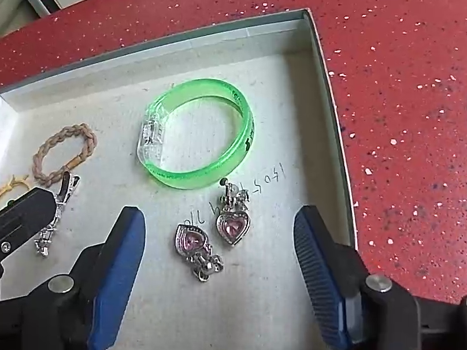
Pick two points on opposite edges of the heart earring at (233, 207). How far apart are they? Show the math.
Real size ≈ 3.2 cm
Edge pixels: (230, 245), (236, 185)
Size in pixels = √((236 − 230)² + (245 − 185)²) = 60 px
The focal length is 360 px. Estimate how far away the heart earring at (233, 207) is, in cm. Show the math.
Depth = focal length × real size ÷ size in pixels = 360 × 3.2 ÷ 60 = 19.2 cm
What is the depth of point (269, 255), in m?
0.170
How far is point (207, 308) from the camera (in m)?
0.163
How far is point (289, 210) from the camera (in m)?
0.180
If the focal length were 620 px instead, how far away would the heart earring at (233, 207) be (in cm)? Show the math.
Depth = focal length × real size ÷ size in pixels = 620 × 3.2 ÷ 60 = 33.1 cm
